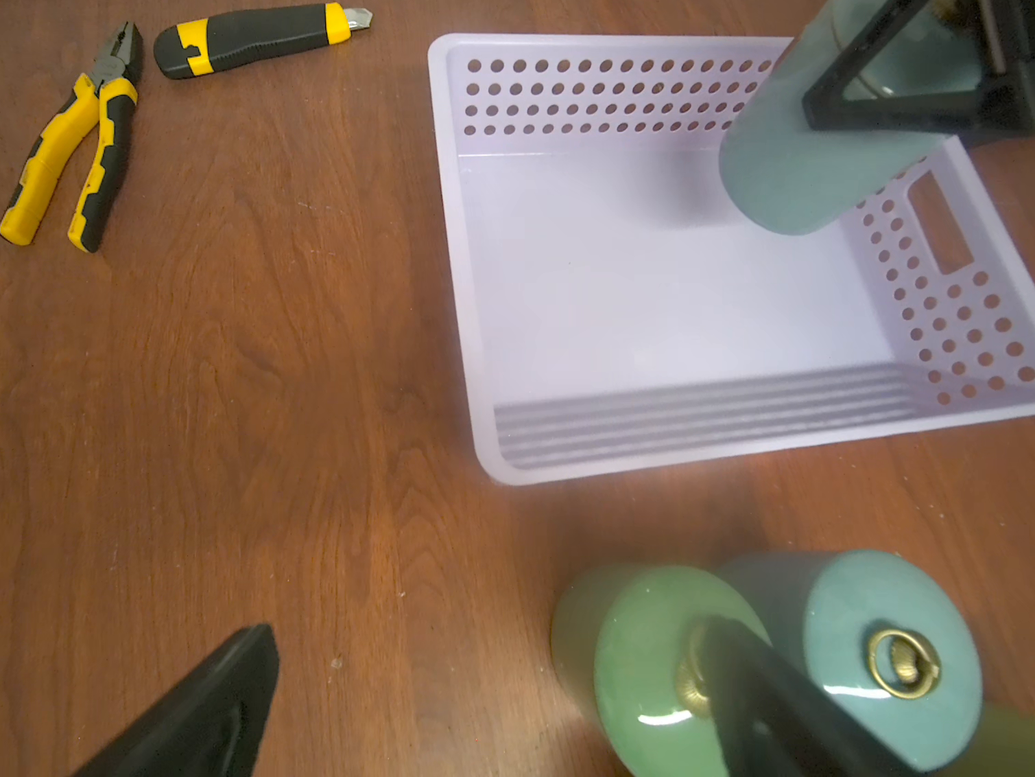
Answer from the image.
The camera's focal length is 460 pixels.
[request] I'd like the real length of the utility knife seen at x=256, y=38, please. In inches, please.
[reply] About 6.1 in.
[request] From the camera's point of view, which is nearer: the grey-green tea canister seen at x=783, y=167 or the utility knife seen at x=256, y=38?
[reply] Pretty sure it's the grey-green tea canister.
